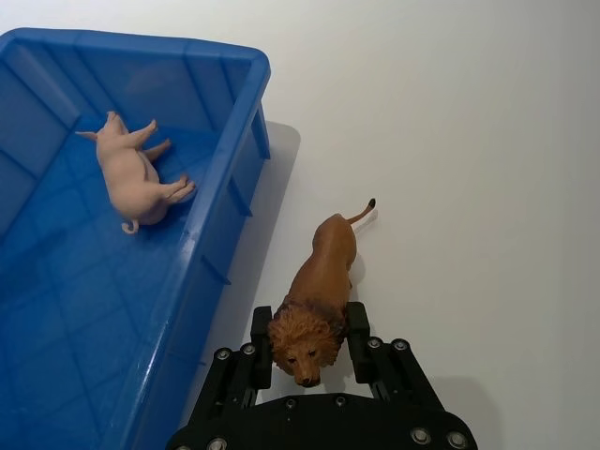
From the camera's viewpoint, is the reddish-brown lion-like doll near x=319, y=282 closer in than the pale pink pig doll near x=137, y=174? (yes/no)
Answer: yes
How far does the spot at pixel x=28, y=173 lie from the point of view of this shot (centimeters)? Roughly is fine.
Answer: 26 cm
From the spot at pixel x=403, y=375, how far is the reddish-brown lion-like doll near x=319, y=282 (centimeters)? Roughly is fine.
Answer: 6 cm
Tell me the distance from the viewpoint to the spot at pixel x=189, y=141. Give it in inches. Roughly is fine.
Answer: 11 in
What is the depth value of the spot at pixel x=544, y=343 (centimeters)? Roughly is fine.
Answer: 20 cm
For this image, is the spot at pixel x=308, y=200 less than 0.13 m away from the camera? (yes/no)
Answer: no
